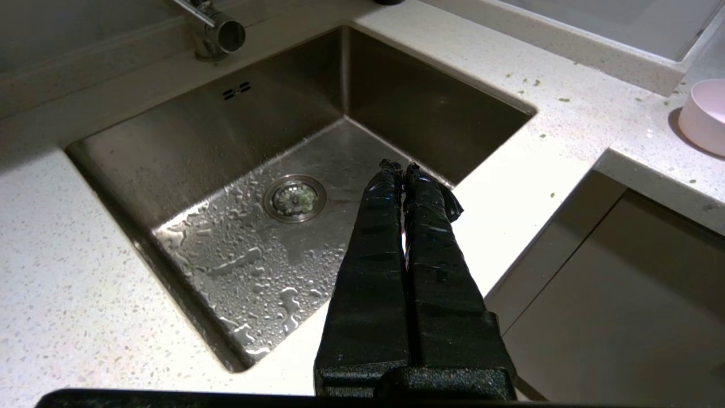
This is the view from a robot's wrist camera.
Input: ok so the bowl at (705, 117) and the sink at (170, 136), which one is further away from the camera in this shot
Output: sink
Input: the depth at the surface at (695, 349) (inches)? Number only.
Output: 22.2
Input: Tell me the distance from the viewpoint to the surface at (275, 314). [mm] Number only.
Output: 539
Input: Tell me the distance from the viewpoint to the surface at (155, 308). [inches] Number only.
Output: 12.5
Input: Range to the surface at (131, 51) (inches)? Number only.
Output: 21.1
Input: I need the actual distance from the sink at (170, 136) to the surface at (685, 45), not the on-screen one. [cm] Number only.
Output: 74.4
